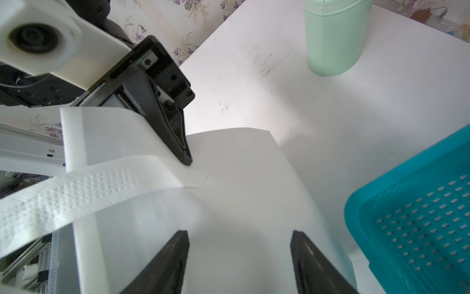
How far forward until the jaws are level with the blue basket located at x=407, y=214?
Something like 0.118 meters.

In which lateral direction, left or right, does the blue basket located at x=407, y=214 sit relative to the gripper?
Easy: right.

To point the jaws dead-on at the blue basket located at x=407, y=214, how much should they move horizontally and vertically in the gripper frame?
The gripper should go 0.255 meters to the right and 0.109 meters down.

